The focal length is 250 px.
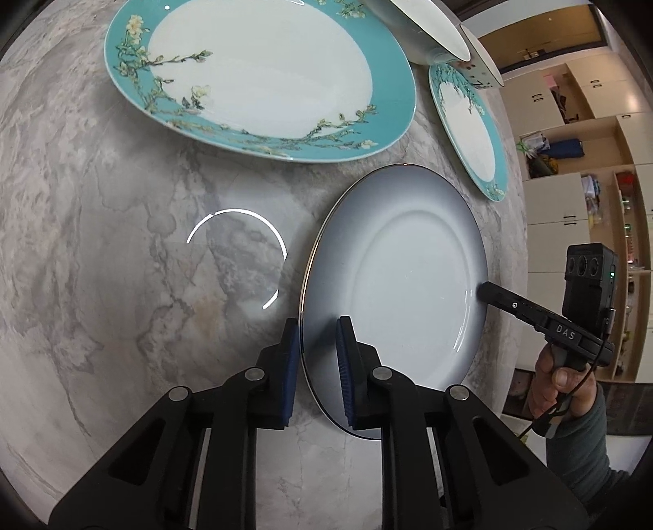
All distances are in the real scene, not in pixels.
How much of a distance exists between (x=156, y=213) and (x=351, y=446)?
7.77 inches

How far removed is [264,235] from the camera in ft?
0.415

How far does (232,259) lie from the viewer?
4.66 inches

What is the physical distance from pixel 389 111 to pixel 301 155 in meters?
0.088

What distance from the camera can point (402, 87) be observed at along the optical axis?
0.146m

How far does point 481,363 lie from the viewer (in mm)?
253

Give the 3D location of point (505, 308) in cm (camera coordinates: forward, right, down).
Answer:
(18.7, 17.5, 4.4)

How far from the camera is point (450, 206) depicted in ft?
0.539

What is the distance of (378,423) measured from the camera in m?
0.064

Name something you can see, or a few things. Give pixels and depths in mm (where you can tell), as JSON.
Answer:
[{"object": "marble table", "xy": [122, 285], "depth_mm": 91}, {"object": "grey plate", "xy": [408, 285], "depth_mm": 153}, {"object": "smaller teal plate", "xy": [469, 122], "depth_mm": 247}, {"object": "white bowl", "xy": [420, 29]}, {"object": "large teal flowered plate", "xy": [261, 73], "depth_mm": 119}]

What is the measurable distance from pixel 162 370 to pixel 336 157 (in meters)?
0.134

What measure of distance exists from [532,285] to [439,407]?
7.774ft

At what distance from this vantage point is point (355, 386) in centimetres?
7.3

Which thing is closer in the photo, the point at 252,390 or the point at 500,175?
the point at 252,390

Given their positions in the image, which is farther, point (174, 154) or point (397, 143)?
point (397, 143)

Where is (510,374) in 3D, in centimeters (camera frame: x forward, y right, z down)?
(33.3, 35.6, 20.9)

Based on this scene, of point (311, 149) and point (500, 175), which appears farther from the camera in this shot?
point (500, 175)

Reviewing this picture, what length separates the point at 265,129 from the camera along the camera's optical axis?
118 mm
